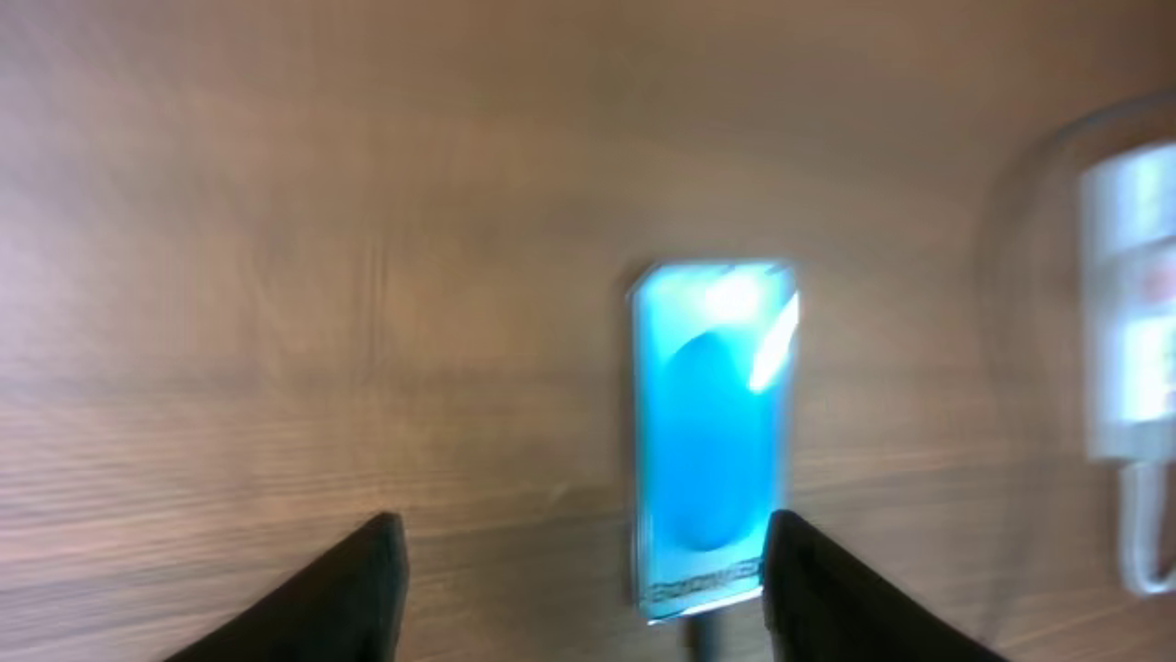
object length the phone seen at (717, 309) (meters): 0.152
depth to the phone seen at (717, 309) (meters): 0.252
